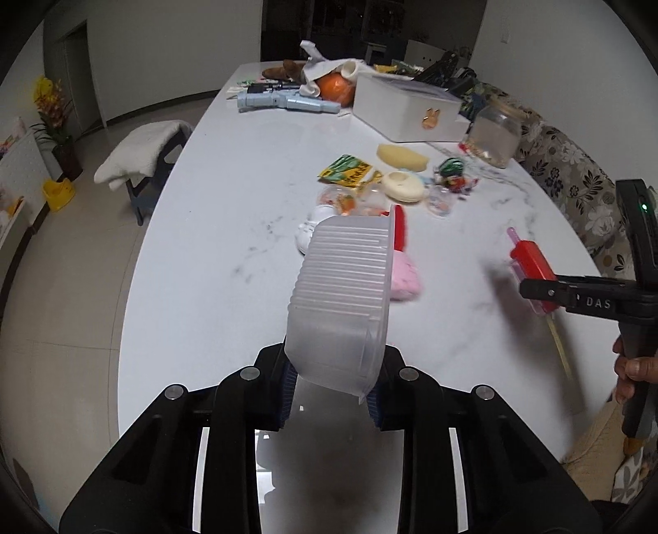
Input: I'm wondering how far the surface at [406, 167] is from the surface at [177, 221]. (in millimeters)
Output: Approx. 334 mm.
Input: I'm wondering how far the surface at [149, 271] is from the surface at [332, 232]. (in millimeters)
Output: Approx. 225 mm.
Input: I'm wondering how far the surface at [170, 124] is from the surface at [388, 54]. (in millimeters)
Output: Approx. 4067 mm.
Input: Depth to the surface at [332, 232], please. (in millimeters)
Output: Approx. 95 mm.
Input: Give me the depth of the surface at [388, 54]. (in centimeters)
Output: Approx. 310 cm.
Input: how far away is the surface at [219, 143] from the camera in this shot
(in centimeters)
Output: Approx. 37 cm.
